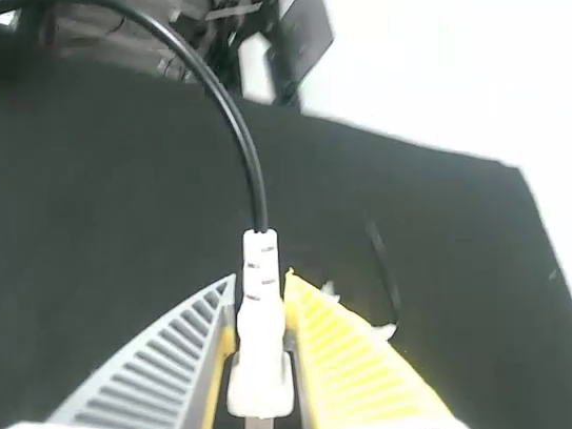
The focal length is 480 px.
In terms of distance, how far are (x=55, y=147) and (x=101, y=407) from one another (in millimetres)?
388

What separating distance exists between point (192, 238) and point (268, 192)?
106 millimetres

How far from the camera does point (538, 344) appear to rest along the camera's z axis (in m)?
0.609

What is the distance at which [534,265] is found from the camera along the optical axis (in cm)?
68.0

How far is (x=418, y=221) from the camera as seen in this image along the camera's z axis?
60.6 centimetres

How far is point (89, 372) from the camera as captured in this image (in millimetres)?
352

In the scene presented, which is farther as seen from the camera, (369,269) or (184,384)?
(369,269)

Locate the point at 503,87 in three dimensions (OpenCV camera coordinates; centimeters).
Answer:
(36.4, -21.3, 81.6)

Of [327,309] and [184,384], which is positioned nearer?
[184,384]

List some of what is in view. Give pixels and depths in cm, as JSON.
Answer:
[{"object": "white two-prong plug", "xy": [257, 353], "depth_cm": 12.3}]

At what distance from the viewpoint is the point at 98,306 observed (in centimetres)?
37.5

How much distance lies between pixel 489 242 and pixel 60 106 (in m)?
0.546

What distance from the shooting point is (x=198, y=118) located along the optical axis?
51.2 cm

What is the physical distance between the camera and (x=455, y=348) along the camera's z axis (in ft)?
1.766

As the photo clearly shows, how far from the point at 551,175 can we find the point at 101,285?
0.682 metres

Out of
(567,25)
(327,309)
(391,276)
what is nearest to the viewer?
(327,309)

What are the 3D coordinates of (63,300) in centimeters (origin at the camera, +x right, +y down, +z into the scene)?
(-17.0, 6.6, 36.5)

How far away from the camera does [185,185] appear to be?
0.465 m
